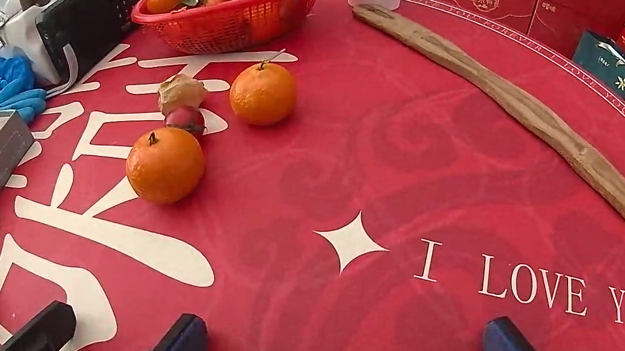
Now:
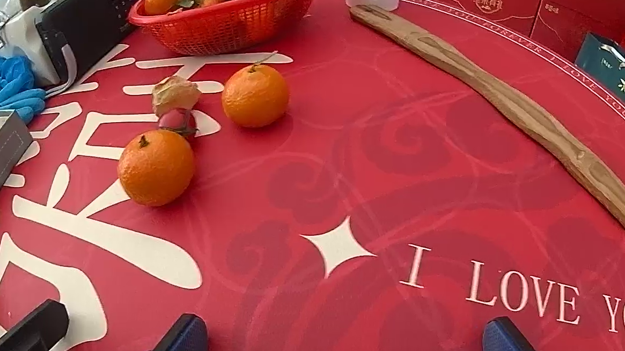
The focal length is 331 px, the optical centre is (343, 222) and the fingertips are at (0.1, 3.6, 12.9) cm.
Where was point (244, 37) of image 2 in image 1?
[249, 35]
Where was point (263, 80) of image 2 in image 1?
[272, 77]
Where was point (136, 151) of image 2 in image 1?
[146, 149]
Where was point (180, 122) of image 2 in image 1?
[188, 120]
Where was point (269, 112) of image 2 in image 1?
[279, 109]
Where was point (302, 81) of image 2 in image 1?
[309, 79]
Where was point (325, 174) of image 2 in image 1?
[335, 171]
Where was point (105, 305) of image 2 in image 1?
[114, 305]
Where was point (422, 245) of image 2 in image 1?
[434, 239]
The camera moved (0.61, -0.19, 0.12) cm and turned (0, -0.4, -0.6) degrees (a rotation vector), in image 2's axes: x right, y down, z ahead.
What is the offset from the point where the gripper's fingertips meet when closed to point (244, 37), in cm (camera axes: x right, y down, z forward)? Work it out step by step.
Match in image 1: (249, 35)
Lens distortion: too large to triangulate
Estimated depth: about 20.5 cm
Right of the camera: about -7.1 cm
Down from the camera: about -13.4 cm
From the fingertips = (right, down, depth) - fingertips = (-7.1, -13.4, 20.5) - (0.1, 3.6, 12.9) = (-7.2, -17.0, 7.6) cm
Between the fingers? no
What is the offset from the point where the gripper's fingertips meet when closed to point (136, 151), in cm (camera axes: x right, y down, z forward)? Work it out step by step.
Match in image 1: (146, 149)
Lens distortion: too large to triangulate
Estimated depth: about 12.3 cm
Right of the camera: about -9.1 cm
Down from the camera: about -3.1 cm
From the fingertips = (right, down, depth) - fingertips = (-9.1, -3.1, 12.3) - (0.1, 3.6, 12.9) = (-9.2, -6.7, -0.6) cm
Between the fingers? no
